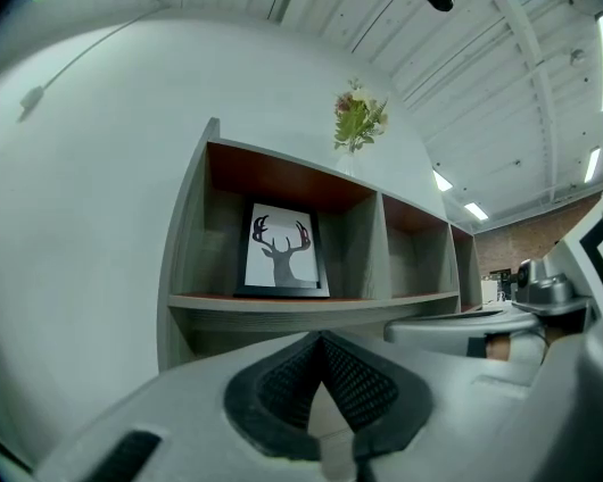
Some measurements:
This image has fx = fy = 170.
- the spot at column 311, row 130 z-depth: 47.3 centimeters.
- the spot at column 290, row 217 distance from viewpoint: 34.4 centimeters.
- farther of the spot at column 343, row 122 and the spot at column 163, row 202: The spot at column 343, row 122.
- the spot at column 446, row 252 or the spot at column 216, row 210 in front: The spot at column 216, row 210.
